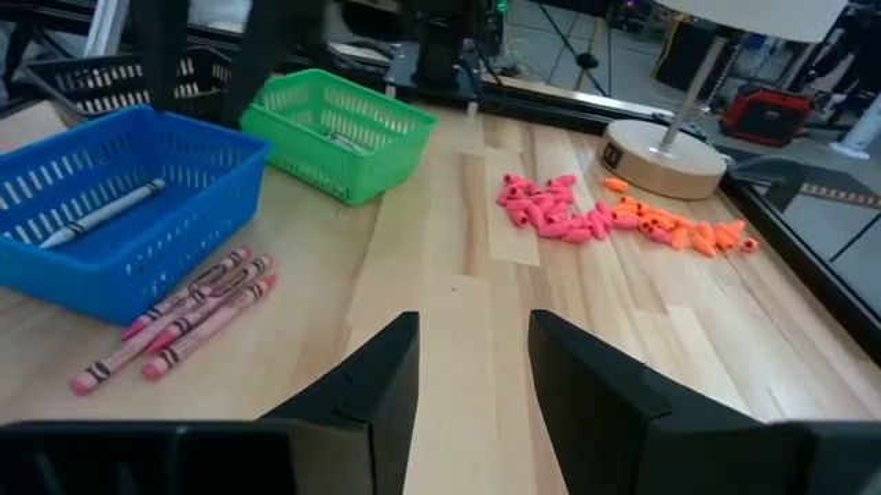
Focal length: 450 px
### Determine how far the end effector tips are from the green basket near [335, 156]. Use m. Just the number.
0.26

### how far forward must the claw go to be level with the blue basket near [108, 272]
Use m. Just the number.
0.09

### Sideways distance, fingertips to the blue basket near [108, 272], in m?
left: 0.16

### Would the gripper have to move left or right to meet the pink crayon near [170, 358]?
left

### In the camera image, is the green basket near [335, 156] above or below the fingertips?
above

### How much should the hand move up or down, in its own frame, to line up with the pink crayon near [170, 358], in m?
down: 0.08

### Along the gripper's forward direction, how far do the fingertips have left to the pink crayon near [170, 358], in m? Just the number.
0.10

